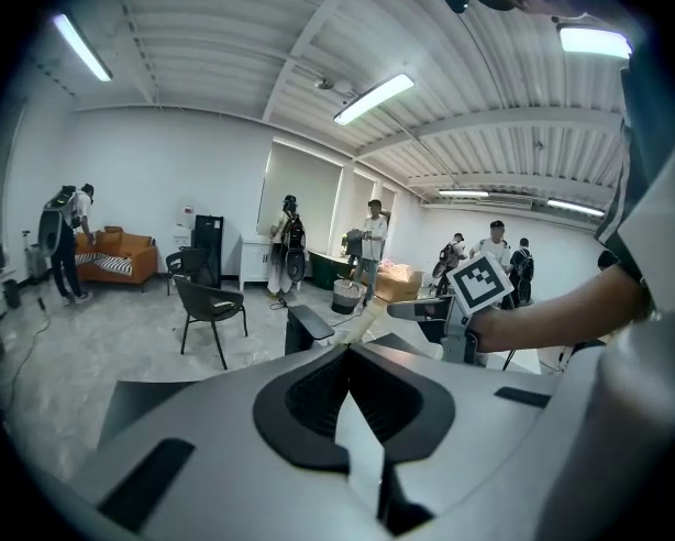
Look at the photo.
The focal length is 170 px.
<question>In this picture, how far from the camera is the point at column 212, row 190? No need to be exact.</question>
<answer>roughly 2.06 metres</answer>
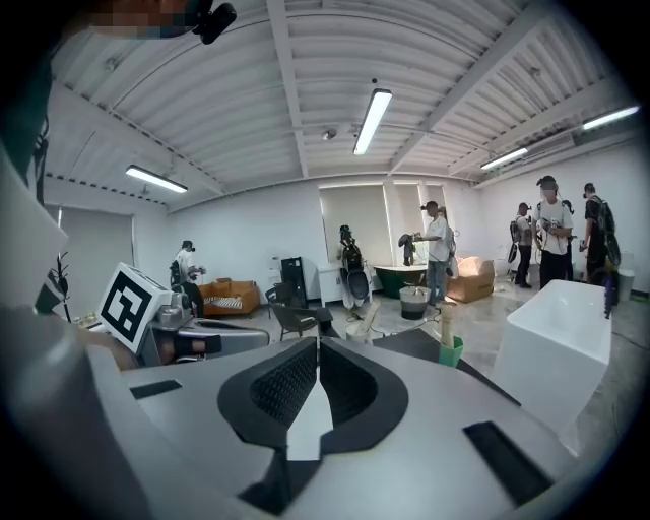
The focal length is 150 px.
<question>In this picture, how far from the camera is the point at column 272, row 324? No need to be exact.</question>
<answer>roughly 2.41 metres</answer>
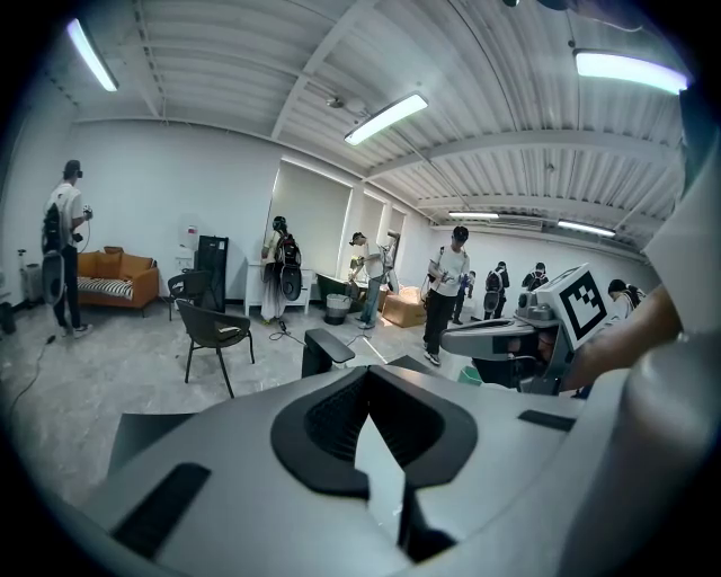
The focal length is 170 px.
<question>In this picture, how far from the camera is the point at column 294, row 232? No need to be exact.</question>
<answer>roughly 2.86 metres</answer>
